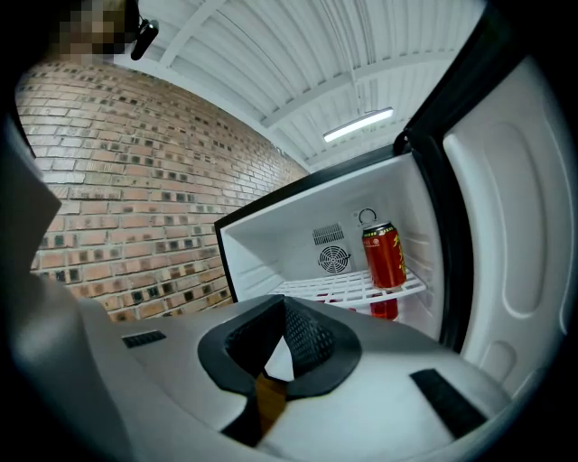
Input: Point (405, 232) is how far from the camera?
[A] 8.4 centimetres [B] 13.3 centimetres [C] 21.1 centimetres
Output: C
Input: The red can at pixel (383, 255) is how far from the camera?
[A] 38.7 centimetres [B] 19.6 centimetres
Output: B
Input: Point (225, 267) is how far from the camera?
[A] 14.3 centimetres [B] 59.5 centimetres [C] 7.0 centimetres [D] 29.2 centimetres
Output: D
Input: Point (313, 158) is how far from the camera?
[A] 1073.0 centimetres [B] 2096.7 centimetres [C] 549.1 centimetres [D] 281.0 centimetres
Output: D
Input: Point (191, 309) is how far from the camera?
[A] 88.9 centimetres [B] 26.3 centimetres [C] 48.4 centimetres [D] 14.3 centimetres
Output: C
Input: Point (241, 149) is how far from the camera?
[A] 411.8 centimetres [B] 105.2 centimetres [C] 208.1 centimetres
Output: B
